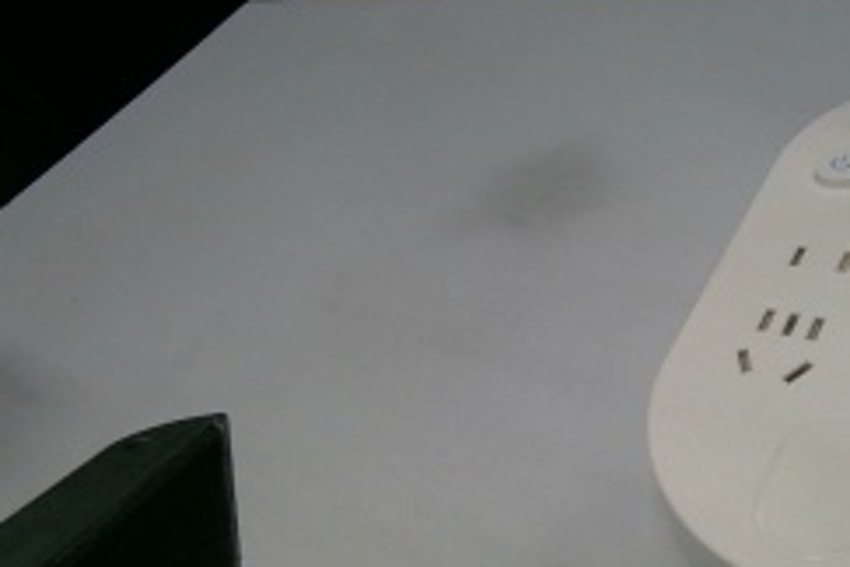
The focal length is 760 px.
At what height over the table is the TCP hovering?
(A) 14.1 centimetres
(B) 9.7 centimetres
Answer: (B) 9.7 centimetres
